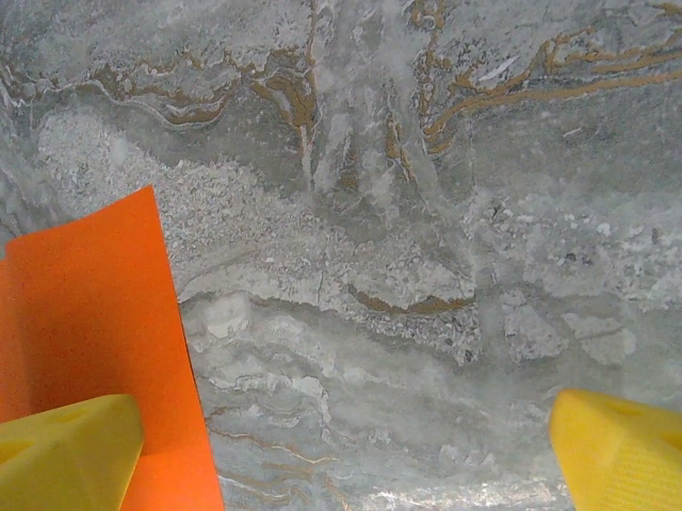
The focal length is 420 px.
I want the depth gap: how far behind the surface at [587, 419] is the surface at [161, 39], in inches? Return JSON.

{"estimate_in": 3.5}

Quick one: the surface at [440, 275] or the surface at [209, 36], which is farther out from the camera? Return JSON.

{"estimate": "surface at [209, 36]"}

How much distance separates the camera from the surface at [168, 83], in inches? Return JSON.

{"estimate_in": 6.7}

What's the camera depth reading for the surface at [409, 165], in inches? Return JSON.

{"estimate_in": 5.0}

